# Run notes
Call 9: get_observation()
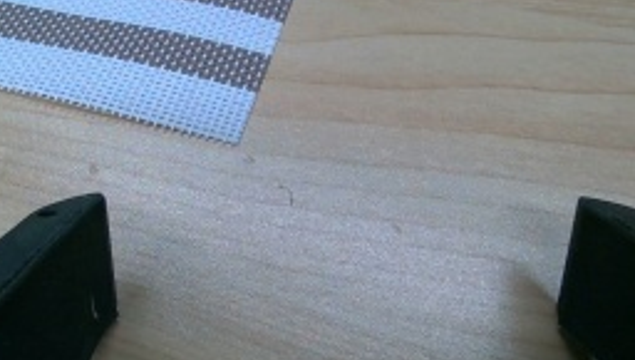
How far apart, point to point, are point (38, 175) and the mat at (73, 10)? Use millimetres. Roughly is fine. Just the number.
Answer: 47
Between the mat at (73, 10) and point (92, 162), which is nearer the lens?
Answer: point (92, 162)
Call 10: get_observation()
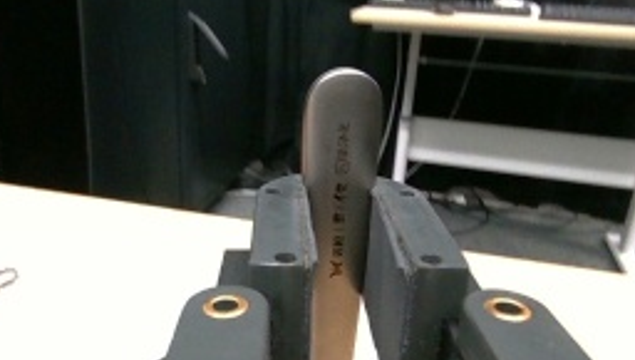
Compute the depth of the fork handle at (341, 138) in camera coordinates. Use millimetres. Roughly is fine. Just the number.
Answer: 96
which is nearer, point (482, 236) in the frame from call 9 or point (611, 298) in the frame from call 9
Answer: point (611, 298) in the frame from call 9
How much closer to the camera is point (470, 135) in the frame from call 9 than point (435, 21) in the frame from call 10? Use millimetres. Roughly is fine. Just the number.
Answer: 1197
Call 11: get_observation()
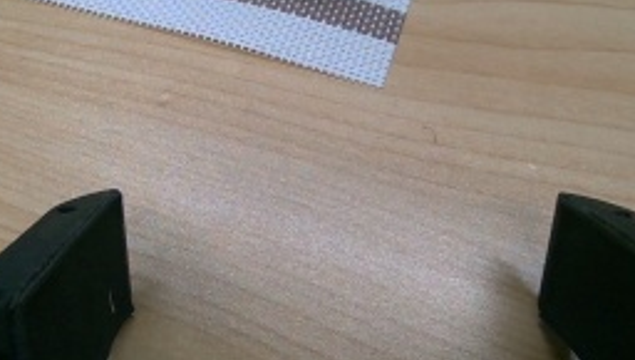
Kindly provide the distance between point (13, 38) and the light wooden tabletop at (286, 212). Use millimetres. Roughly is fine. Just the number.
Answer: 85
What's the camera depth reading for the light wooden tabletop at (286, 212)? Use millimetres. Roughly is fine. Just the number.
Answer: 112
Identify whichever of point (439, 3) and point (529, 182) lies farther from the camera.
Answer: point (439, 3)
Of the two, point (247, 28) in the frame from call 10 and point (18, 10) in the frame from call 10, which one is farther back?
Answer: point (247, 28) in the frame from call 10
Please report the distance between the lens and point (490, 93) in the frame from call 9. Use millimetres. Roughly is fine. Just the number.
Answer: 127
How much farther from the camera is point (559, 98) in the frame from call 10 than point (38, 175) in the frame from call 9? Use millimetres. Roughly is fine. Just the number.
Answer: 1671
